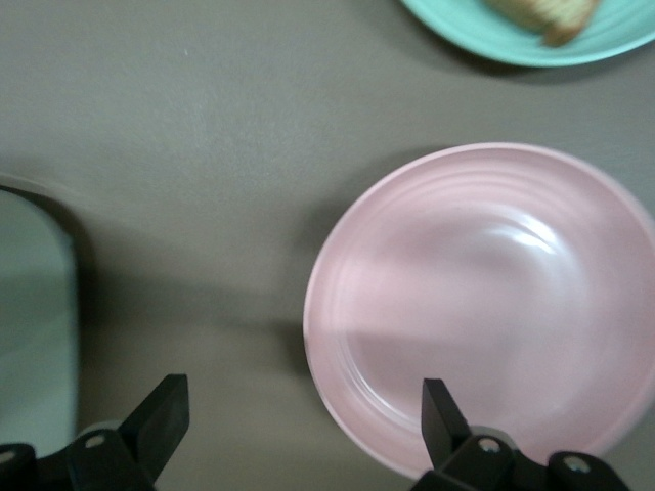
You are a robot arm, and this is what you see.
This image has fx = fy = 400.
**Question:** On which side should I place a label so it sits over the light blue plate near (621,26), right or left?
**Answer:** right

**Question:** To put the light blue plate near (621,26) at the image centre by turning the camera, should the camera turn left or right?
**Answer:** right

